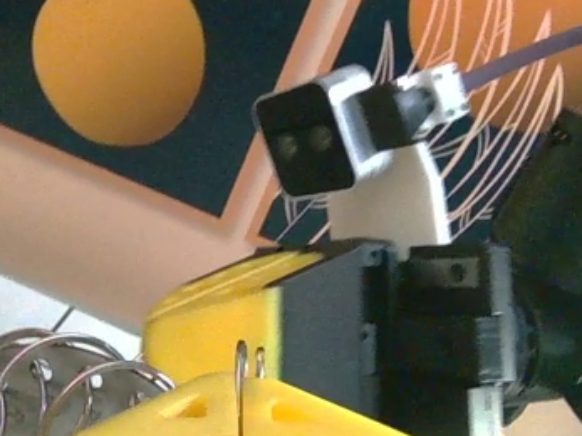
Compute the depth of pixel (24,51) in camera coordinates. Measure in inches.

The depth is 25.1 in.

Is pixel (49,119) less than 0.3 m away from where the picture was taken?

no

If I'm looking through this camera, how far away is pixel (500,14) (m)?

I'd say 0.600 m.

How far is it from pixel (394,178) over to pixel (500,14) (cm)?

About 42.1 cm.

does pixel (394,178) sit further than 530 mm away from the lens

no

